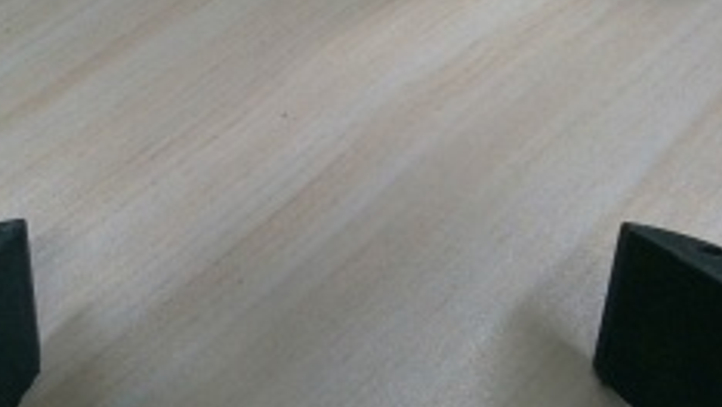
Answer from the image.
the point at (322,300) depth value = 10.6 cm
range to the point at (593,229) = 12.0 cm
distance from camera to the point at (668,399) = 8.4 cm
the point at (479,229) camera distance = 11.7 cm
depth reading for the point at (510,359) = 10.6 cm
